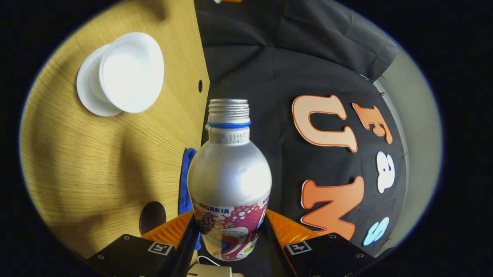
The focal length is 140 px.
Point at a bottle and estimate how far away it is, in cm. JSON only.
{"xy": [229, 178], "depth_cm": 8.1}
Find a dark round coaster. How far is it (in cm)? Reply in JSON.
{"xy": [152, 216], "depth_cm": 20.0}
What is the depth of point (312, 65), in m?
0.529
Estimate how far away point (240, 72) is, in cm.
52.5
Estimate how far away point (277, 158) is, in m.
0.462
